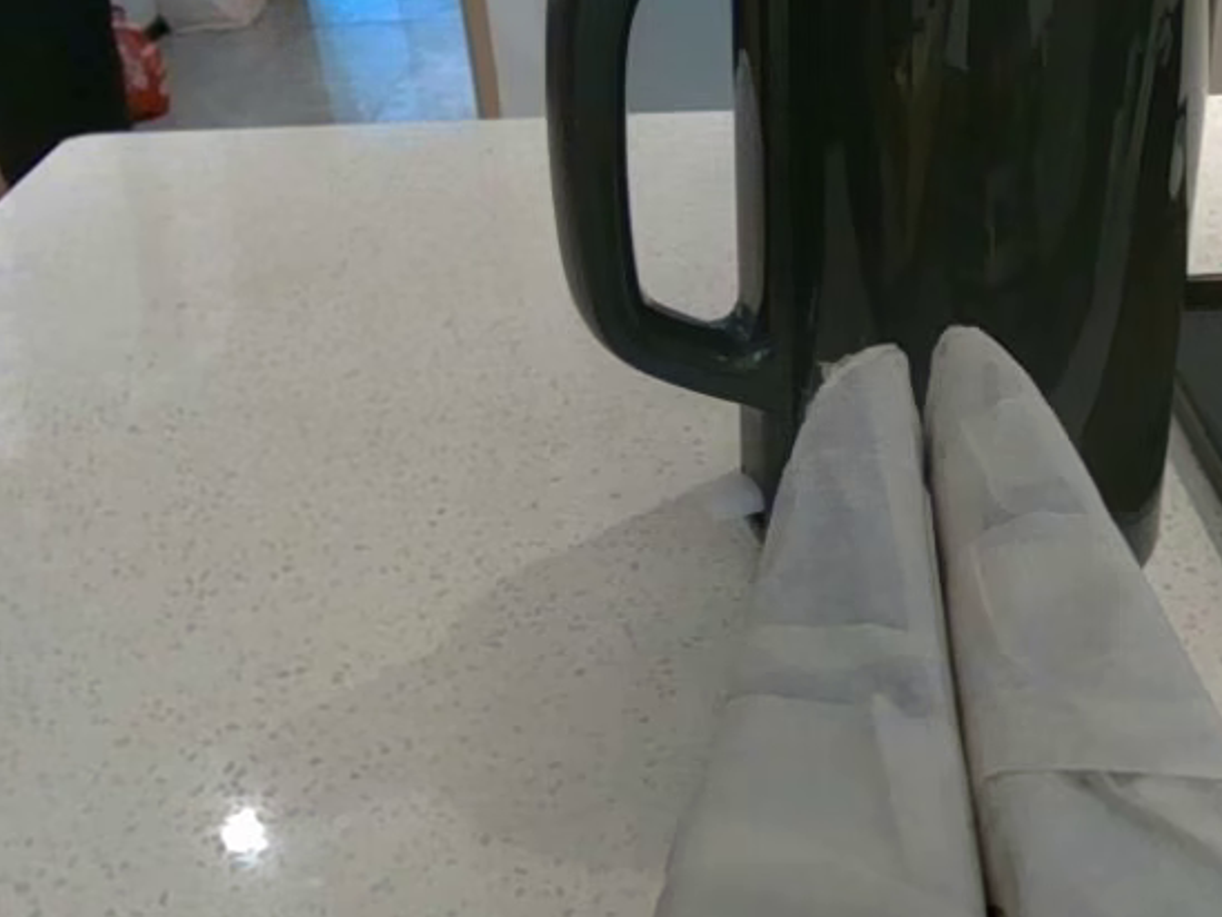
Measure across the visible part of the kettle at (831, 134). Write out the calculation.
Real span ≈ 16.8 cm
Edge pixels: (549, 102), (1193, 177)
Apparent span = √((1193 − 549)² + (177 − 102)²) = 648 px
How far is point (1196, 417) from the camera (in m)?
0.53
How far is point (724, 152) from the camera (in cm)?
79.6
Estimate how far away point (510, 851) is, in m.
0.38
